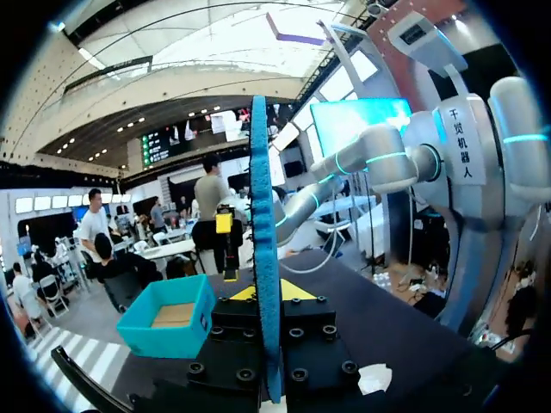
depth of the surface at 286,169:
626 centimetres
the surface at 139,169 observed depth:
571 centimetres
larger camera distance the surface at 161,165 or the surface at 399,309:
the surface at 161,165
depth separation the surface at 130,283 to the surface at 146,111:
290 centimetres
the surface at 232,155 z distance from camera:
636 centimetres
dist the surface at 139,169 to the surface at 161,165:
102 centimetres
